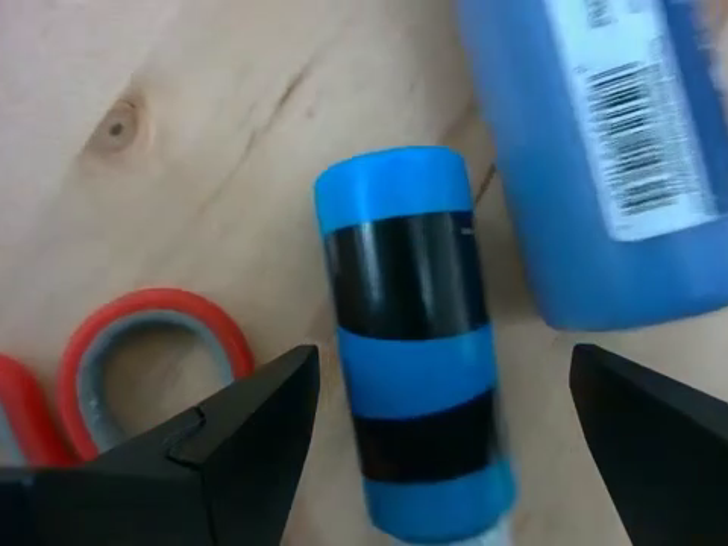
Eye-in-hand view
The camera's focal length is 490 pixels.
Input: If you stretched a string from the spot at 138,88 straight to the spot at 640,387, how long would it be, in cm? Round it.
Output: Somewhere around 12 centimeters.
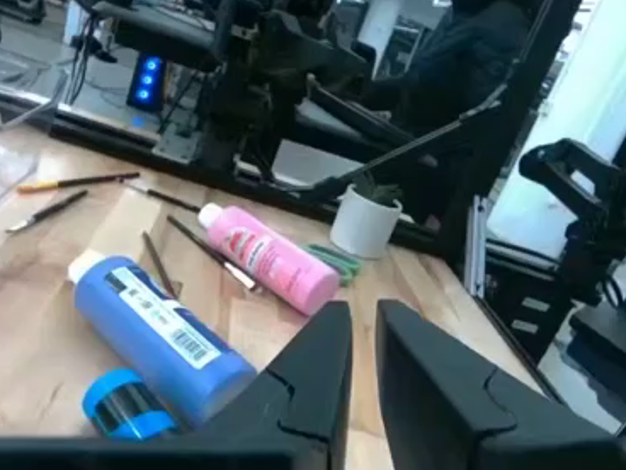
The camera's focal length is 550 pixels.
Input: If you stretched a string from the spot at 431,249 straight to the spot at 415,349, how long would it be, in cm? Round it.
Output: Somewhere around 75 centimeters.
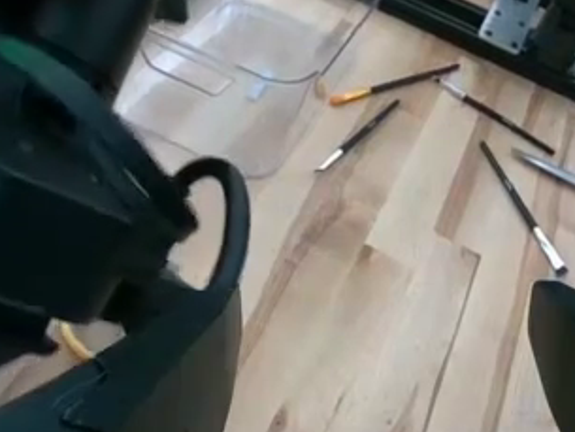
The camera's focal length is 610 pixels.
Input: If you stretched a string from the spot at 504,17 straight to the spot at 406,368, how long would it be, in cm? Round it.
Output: Somewhere around 46 centimeters.
